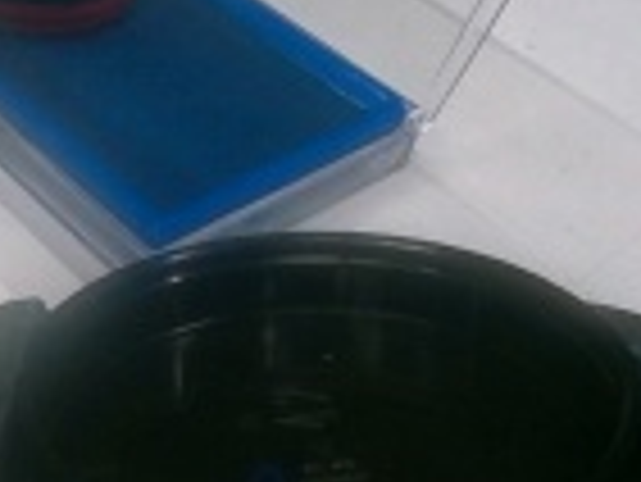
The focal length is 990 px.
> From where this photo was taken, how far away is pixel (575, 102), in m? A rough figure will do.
It's about 0.30 m away.
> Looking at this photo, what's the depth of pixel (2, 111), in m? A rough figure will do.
It's 0.22 m away.
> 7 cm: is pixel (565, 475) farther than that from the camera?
Yes
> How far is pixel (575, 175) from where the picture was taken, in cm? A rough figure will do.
It's roughly 27 cm from the lens.
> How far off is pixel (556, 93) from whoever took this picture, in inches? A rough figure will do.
About 12 in.
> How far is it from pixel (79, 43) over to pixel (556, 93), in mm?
Around 140 mm, point to point.
